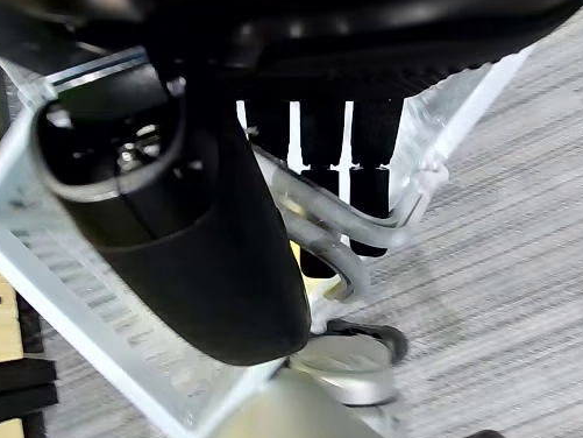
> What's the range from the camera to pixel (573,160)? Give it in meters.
0.565 m
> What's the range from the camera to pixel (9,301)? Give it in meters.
0.683 m
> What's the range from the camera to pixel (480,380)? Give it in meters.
0.541 m
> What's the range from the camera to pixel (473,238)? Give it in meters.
0.581 m
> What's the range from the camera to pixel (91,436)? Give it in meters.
0.675 m
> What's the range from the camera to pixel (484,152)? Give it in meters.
0.602 m
